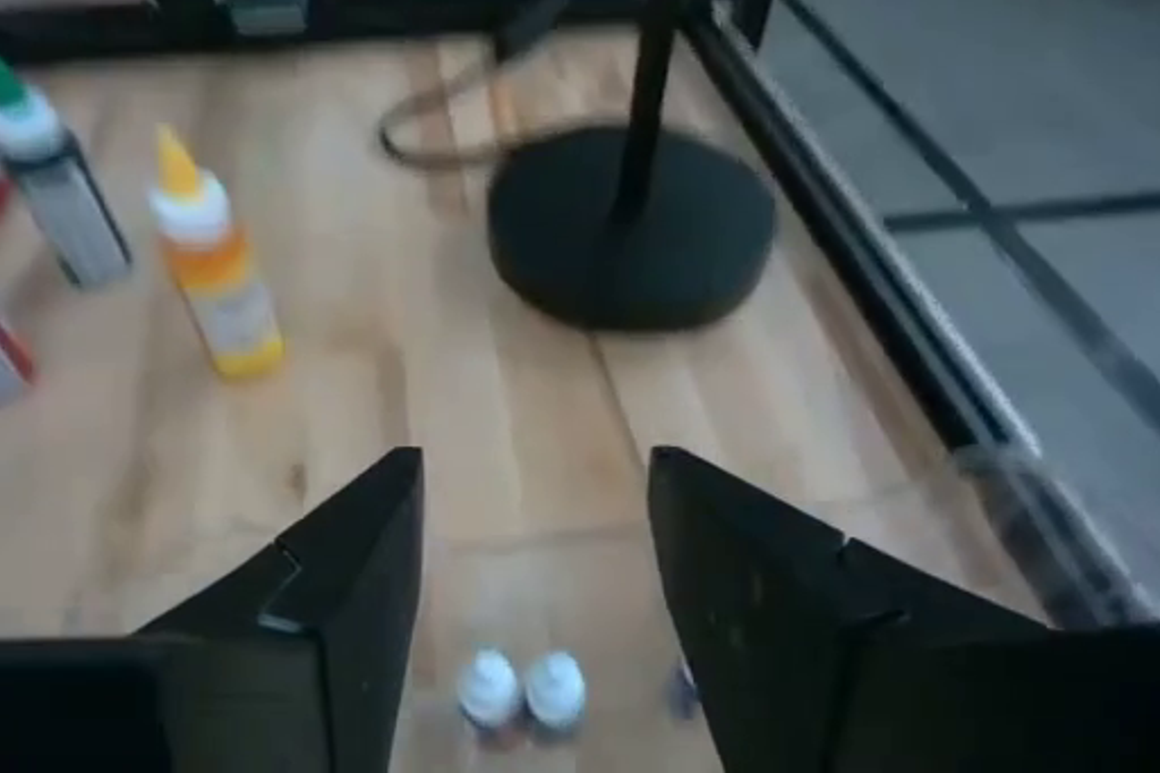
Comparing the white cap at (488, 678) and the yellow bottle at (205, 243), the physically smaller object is the white cap.
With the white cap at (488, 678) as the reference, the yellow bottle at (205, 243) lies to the left in the picture.
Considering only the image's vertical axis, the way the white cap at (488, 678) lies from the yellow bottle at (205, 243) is down.
